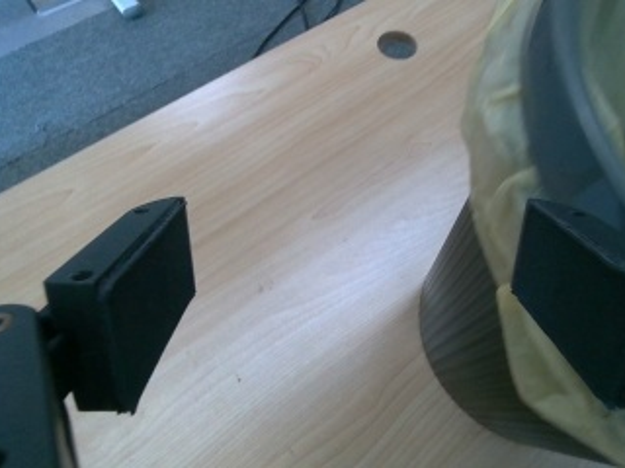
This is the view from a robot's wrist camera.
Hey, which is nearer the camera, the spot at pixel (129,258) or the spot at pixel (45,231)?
I'd say the spot at pixel (129,258).
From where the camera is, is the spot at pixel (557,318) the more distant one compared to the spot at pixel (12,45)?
Nope.
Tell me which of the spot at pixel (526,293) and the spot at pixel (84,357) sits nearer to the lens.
the spot at pixel (84,357)
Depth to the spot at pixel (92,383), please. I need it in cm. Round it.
I'd say 7 cm.
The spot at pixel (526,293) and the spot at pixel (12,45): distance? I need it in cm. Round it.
About 174 cm, straight-line.
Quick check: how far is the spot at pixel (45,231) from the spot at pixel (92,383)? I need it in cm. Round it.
That's roughly 41 cm.
